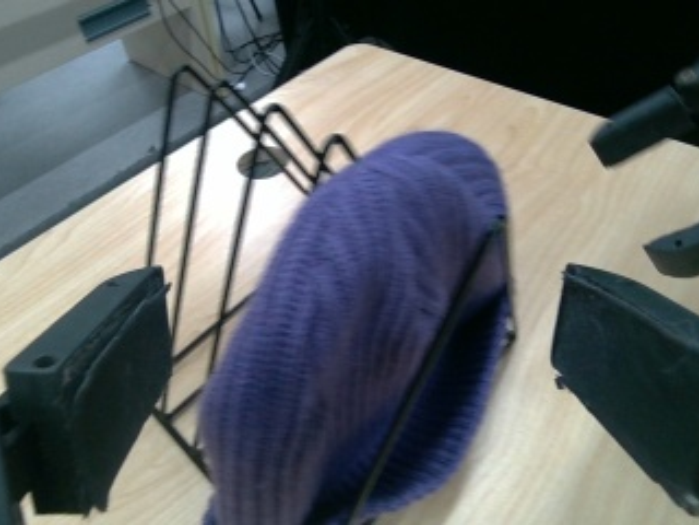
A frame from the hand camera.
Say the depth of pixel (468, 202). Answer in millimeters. I'd say 167 millimeters.
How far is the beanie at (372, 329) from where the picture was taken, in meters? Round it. Maybe 0.15 meters.
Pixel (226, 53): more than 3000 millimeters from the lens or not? no
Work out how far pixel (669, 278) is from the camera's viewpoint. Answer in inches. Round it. About 14 inches from the camera.
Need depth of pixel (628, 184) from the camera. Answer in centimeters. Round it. It's roughly 41 centimeters from the lens.
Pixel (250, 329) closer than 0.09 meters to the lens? no
